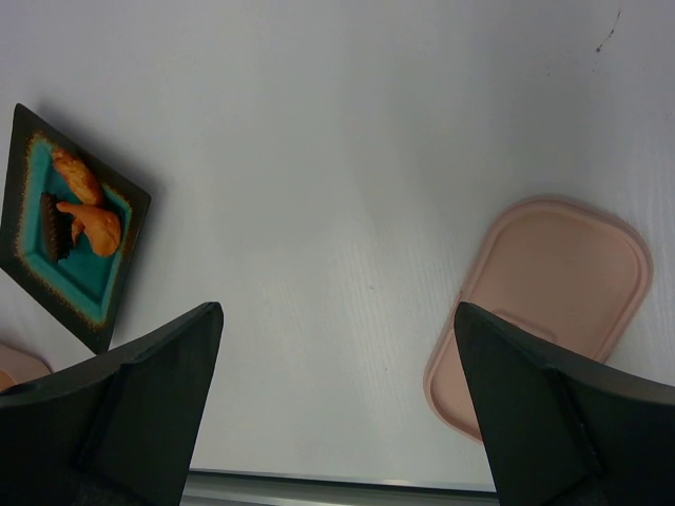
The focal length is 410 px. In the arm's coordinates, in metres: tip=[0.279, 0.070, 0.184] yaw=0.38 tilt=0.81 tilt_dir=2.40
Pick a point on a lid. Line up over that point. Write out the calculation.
Lid: pixel (561, 269)
Where the gripper would land: (438, 248)
Gap right in the image ≈ 0.082 m
Gap up in the image ≈ -0.009 m
Image right, in the arm's axes = (cos(yaw), sin(yaw)) = (cos(0.38), sin(0.38)) = (0.929, 0.371)
Image up, in the arm's axes = (-sin(yaw), cos(yaw)) = (-0.371, 0.929)
Move = gap right · image right + gap up · image up = 0.082 · (0.929, 0.371) + (-0.009) · (-0.371, 0.929) = (0.080, 0.022) m
New position = tip + move = (0.279, 0.070) + (0.080, 0.022) = (0.359, 0.092) m
Distance to move = √(0.080² + 0.022²) = 0.083 m
Lined up already (within 0.02 m)? 0.083 ≥ 0.02, so no
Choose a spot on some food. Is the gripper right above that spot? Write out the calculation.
Food: pixel (57, 239)
Where the gripper would land: (438, 248)
Gap right in the image ≈ -0.391 m
Gap up in the image ≈ -0.005 m (measured in the arm's xy plane; from this camera angle, the point appears above the landing spot)
Image right, in the arm's axes = (cos(yaw), sin(yaw)) = (cos(0.38), sin(0.38)) = (0.929, 0.371)
Image up, in the arm's axes = (-sin(yaw), cos(yaw)) = (-0.371, 0.929)
Move = gap right · image right + gap up · image up = -0.391 · (0.929, 0.371) + (-0.005) · (-0.371, 0.929) = (-0.361, -0.150) m
New position = tip + move = (0.279, 0.070) + (-0.361, -0.150) = (-0.082, -0.080) m
Distance to move = √((-0.361)² + (-0.150)²) = 0.391 m
Lined up (within 0.02 m)? 0.391 ≥ 0.02, so no
